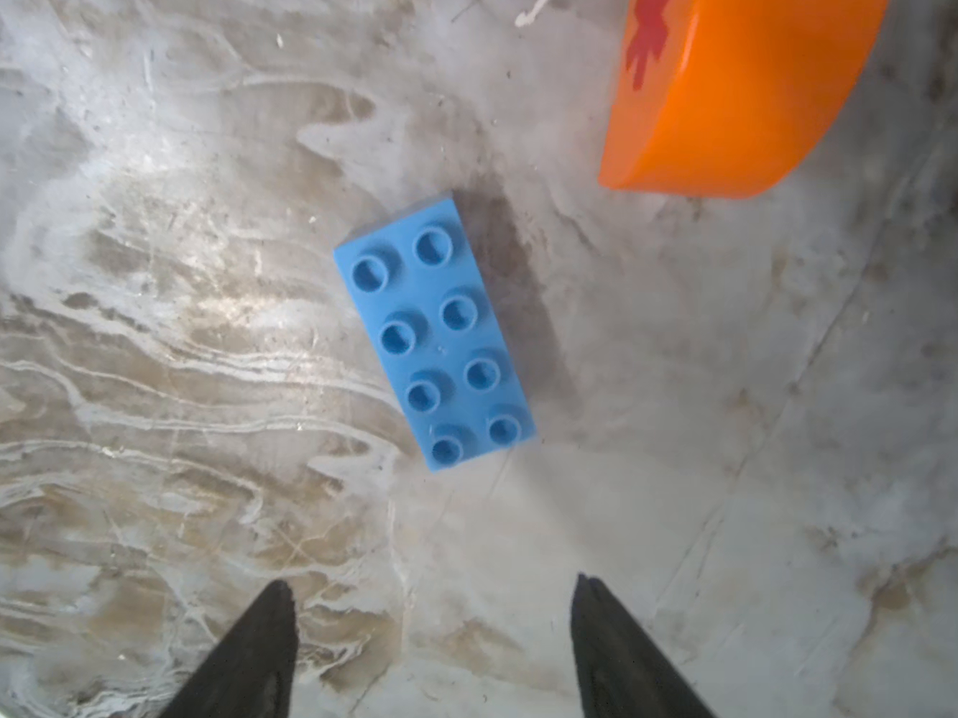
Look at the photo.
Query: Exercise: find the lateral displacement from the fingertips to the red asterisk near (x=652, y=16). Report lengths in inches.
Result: About 1.7 in right, I think.
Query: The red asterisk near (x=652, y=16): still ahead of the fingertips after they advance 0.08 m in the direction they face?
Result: no
